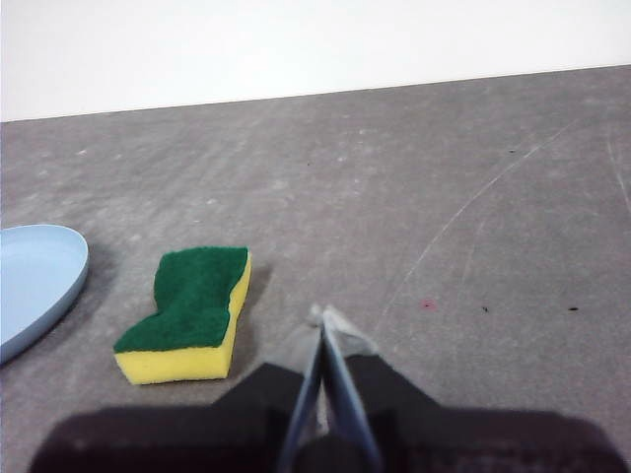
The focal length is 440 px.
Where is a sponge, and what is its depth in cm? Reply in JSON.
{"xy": [182, 342], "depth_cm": 26.1}
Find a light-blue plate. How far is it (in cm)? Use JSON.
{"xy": [44, 256], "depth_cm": 41.3}
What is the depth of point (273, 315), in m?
0.316
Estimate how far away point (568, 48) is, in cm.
67.4
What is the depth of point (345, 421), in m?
0.092
